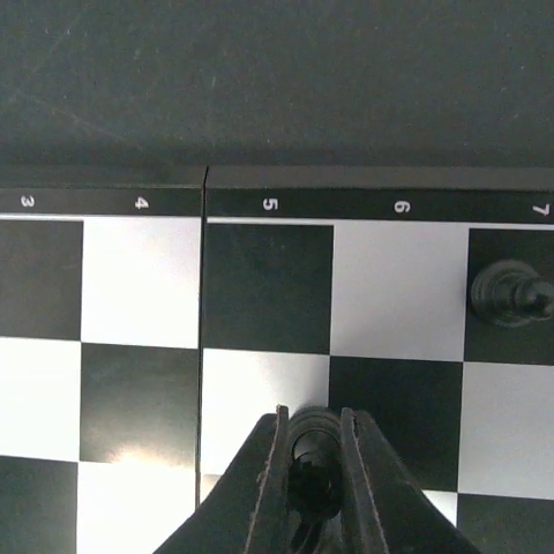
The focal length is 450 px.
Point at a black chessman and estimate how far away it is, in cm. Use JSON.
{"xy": [509, 294], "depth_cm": 9.3}
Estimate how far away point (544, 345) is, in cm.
10.4
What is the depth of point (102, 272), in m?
0.116
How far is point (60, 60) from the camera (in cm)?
13.2
